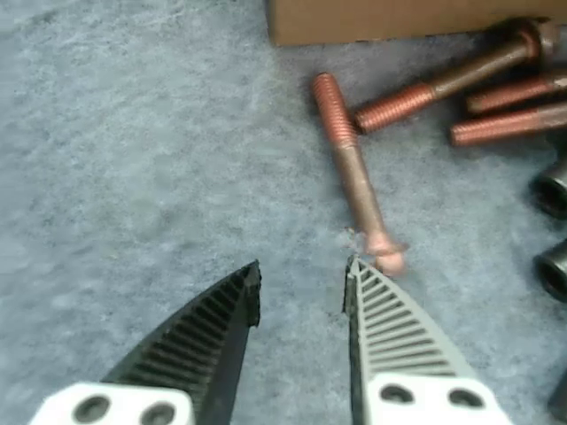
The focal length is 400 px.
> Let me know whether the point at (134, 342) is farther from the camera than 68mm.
Yes.
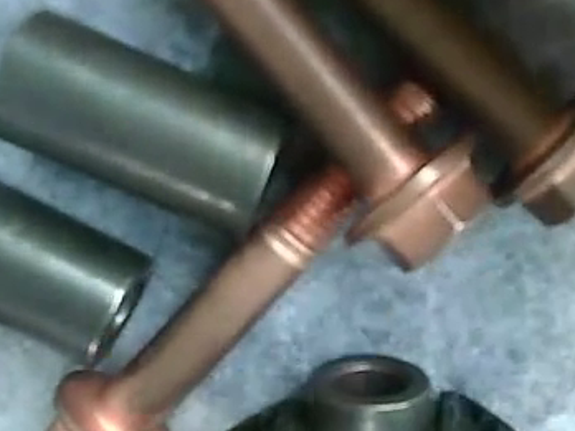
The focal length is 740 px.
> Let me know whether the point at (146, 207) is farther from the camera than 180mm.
No.
